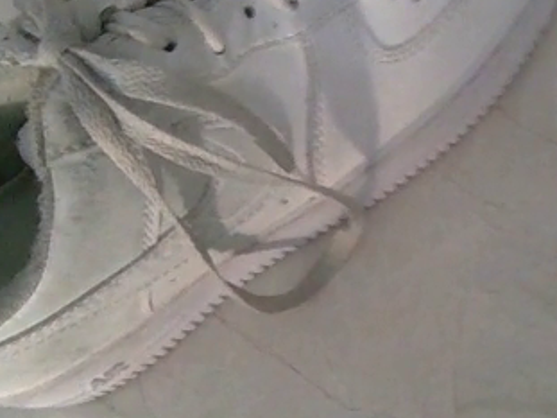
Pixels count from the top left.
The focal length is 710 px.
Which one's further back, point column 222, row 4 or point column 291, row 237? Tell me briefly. Point column 291, row 237, it's more distant.
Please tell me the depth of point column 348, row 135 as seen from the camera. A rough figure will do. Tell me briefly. Roughly 22 cm.
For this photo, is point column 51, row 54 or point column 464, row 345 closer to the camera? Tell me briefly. Point column 51, row 54 is closer.
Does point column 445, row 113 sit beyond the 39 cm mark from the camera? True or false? False.
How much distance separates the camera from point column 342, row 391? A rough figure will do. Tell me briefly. About 25 cm from the camera.
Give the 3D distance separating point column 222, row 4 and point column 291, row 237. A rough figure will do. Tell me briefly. About 8 cm.
